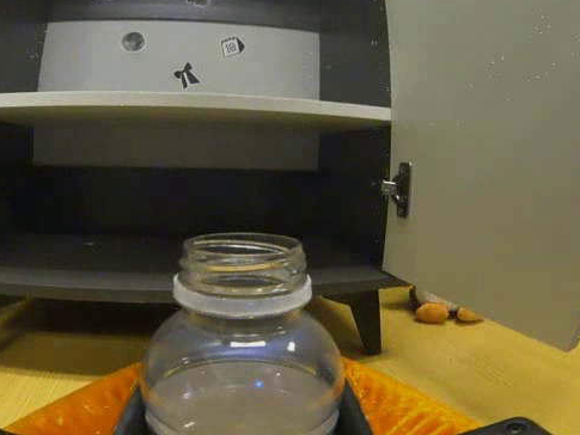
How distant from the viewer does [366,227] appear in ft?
1.55

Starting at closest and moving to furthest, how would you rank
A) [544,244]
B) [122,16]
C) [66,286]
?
[544,244] → [66,286] → [122,16]

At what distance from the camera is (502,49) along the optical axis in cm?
24.0

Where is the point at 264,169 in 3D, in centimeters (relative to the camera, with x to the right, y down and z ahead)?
(-4.1, -9.1, 63.6)

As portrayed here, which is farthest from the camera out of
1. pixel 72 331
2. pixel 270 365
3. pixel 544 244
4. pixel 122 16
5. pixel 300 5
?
pixel 300 5

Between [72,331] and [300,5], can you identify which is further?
[300,5]

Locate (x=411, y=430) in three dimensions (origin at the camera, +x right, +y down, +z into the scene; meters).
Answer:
(0.037, 0.071, 0.093)

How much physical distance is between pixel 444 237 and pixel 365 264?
139 millimetres

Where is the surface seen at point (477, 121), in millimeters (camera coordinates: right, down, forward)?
(157, -87, 284)

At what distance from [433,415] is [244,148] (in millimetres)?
564

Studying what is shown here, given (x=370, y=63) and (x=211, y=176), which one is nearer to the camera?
(x=370, y=63)

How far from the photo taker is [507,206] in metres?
0.26

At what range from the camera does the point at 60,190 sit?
1.731 feet

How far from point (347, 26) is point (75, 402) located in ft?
1.92

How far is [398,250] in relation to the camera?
1.322ft

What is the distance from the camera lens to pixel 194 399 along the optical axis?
90 mm

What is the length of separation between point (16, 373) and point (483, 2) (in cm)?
62.4

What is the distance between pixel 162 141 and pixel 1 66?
28.2 centimetres

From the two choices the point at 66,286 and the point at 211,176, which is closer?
the point at 66,286

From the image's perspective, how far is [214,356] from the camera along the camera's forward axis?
0.10 m

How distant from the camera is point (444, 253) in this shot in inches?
13.11

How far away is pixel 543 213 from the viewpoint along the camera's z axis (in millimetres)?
227

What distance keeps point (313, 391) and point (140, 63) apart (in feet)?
2.01
